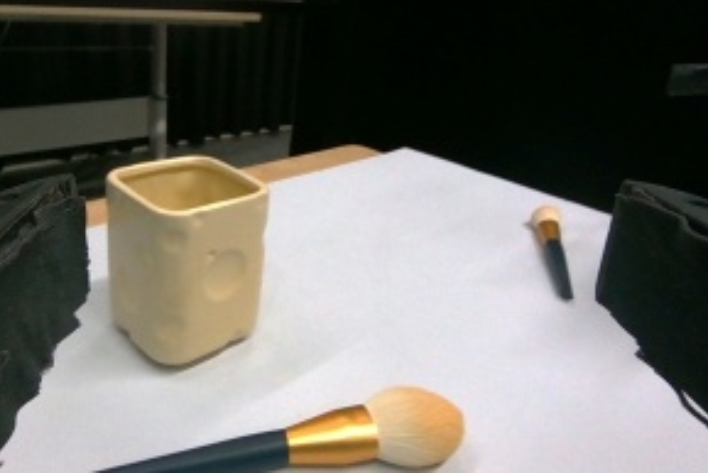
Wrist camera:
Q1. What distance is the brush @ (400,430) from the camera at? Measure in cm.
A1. 27.3 cm.

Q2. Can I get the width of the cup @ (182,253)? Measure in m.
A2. 0.098 m.

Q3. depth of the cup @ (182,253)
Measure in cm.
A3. 29.7 cm.

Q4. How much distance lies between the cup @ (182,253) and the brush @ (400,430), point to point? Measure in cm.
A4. 14.8 cm.

